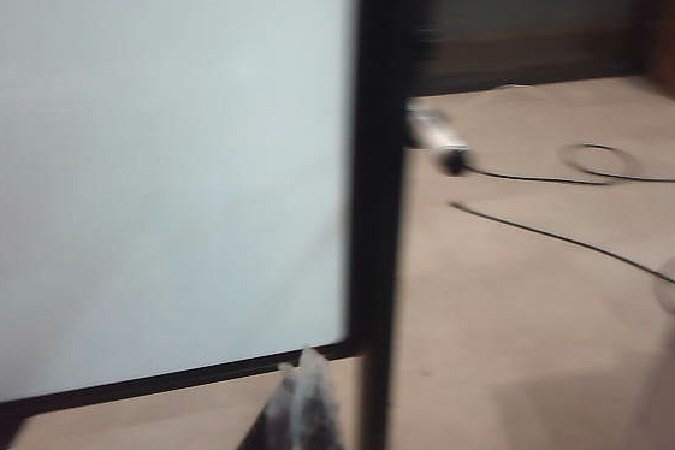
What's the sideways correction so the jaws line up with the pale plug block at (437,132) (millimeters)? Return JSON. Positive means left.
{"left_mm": -52}
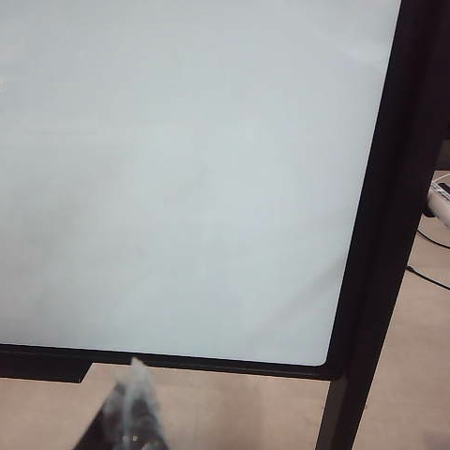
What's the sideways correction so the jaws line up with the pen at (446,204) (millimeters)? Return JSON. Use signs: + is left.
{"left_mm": -174}
